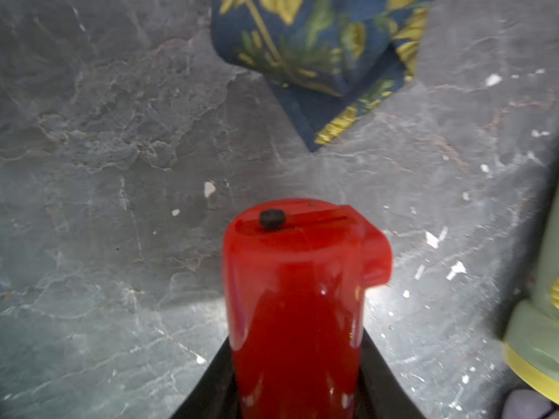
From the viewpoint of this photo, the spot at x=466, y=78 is 93 mm away.
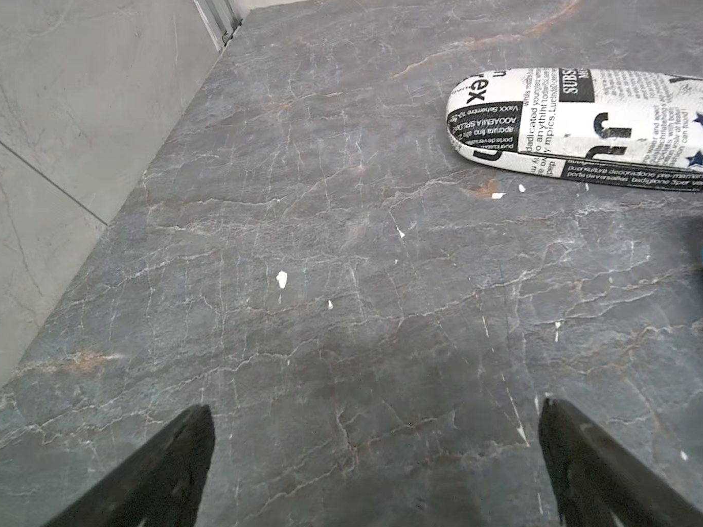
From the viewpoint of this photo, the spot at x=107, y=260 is 245 mm away.
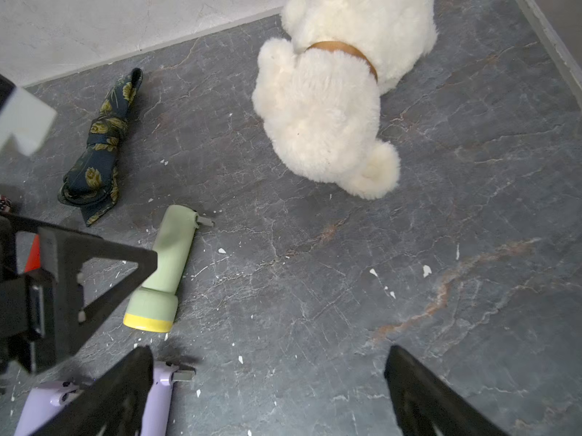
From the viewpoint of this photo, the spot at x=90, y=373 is 246 mm away.
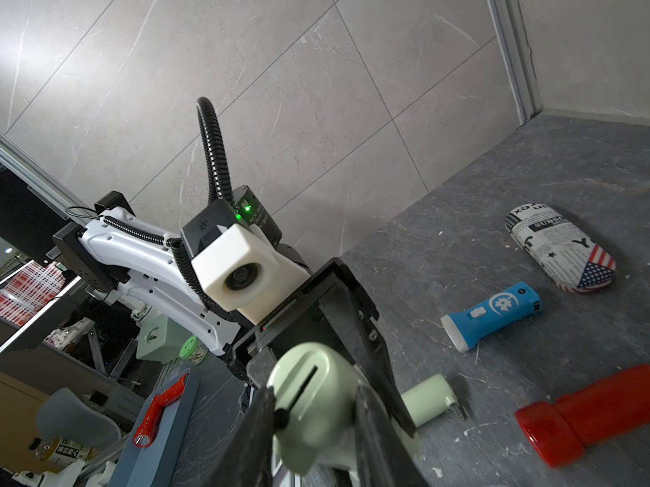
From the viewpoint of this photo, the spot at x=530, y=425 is 258 mm away.
